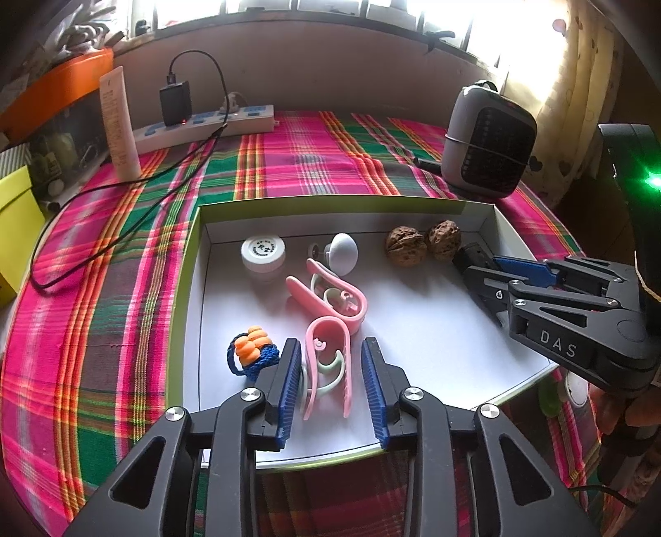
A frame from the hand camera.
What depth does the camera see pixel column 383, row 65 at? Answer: 15.1 inches
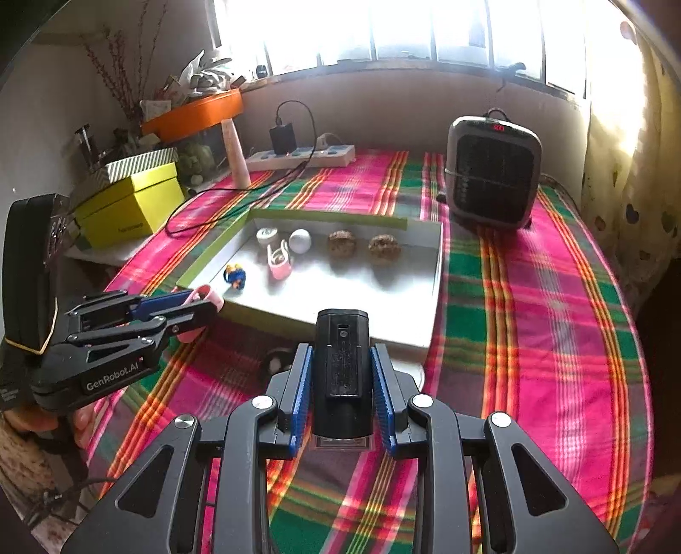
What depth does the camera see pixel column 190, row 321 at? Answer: 6.0 inches
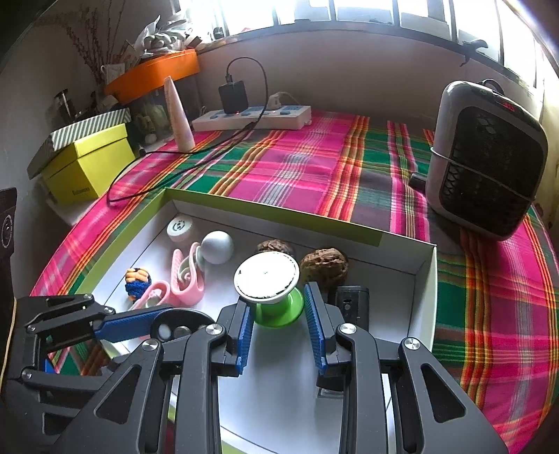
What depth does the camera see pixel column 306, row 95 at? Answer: 16.7 inches
